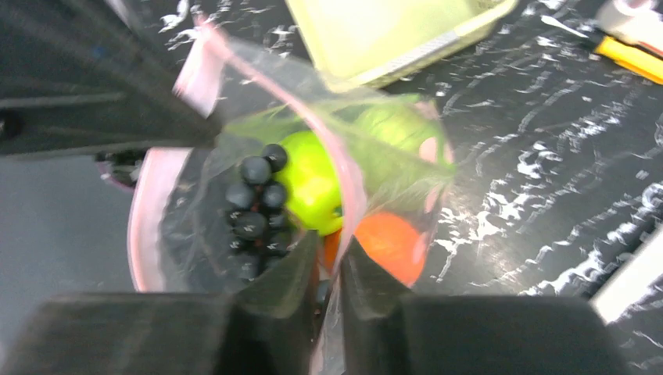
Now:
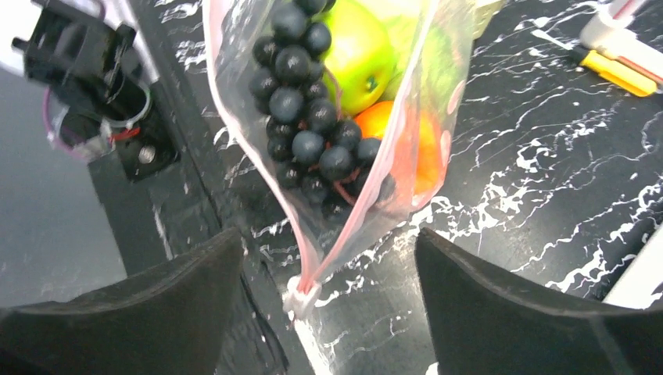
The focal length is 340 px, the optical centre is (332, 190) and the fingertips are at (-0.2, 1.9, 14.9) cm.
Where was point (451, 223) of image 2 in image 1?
[452, 231]
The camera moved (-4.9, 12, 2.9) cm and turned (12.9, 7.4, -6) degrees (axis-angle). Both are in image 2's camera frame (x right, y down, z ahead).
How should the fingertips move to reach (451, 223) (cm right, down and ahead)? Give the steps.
Match in image 1: (452, 231)
Lens distortion: small
Corrected for the turn = (452, 231) rotated by (-12.9, -7.4, 6) degrees = (401, 320)
Parallax in y = 320 - 223 = 97 px
Pixels from centre = 320 - 190 = 130 px
Depth = (focal length · move down - pixels from centre · move ahead) / parallax = (340 · 12 - 130 · 2.9) / 97 = (4080 - 377) / 97 = 3703 / 97 = 38.2 cm
Right of the camera = (x - centre x) · depth / focal length = (451 - 332) · 38.2 / 340 = 13.4 cm
Down from the camera = (y - centre y) · depth / focal length = (223 - 190) · 38.2 / 340 = 3.7 cm
Offset = (right, down, depth) - fingertips = (13.4, 3.7, 38.2) - (-0.2, 1.9, 14.9) = (13.6, 1.8, 23.3) cm
If I closed now, would that point be between the fingertips? no
